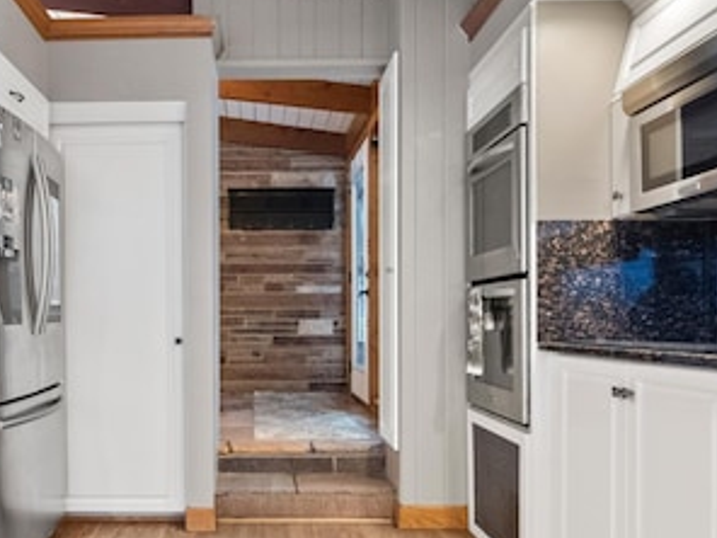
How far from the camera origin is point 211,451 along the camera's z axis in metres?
3.37

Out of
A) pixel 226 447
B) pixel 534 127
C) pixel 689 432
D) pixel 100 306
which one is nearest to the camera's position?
pixel 689 432

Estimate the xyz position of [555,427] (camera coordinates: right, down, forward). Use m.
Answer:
(0.66, 0.55, 2.67)

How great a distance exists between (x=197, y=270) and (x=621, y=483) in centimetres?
201

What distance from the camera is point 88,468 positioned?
3276 millimetres

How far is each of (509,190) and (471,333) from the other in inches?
27.9

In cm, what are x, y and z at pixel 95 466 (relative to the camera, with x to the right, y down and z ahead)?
(-125, 93, 328)

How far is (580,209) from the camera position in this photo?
9.18ft

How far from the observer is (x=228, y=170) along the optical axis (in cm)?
721

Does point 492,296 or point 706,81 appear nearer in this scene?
point 706,81

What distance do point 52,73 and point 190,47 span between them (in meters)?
0.67

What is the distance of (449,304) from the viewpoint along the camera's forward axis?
3548 mm

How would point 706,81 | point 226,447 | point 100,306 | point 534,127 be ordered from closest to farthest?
point 706,81 < point 534,127 < point 100,306 < point 226,447

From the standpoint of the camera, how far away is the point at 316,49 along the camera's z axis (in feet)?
12.8

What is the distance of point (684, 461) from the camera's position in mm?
1955

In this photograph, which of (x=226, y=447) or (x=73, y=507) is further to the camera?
(x=226, y=447)

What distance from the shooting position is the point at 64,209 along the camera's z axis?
3284 mm

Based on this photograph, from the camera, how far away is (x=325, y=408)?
5.67 meters

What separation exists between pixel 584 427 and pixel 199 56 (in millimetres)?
2328

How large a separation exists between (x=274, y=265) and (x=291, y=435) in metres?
2.99

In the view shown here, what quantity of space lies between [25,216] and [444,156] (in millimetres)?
1918

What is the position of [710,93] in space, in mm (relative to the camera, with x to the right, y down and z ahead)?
(967, -487, 2323)
